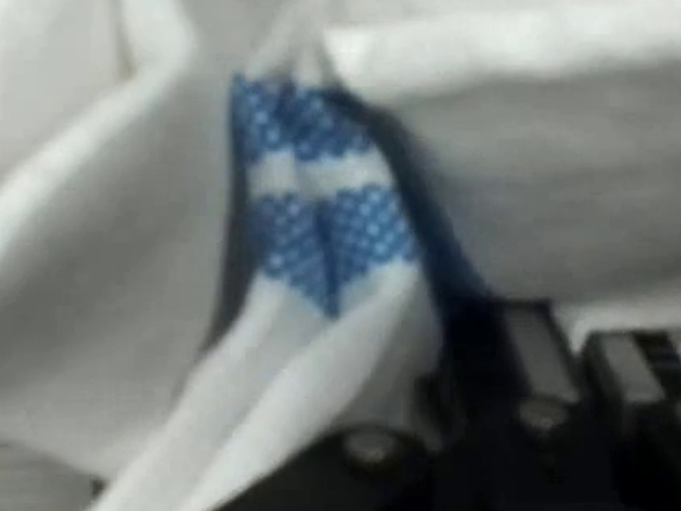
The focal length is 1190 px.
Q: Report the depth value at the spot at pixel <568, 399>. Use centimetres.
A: 13.7
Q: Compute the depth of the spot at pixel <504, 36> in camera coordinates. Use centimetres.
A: 13.3
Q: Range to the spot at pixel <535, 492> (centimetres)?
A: 11.6
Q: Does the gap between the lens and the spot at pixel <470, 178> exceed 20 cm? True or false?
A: False.
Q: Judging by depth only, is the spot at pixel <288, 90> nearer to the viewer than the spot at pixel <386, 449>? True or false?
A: False.
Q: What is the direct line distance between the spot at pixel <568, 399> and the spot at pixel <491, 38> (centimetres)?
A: 4.2
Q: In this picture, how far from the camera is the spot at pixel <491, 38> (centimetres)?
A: 13.4
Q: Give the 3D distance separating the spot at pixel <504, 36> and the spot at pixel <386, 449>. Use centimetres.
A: 4.8
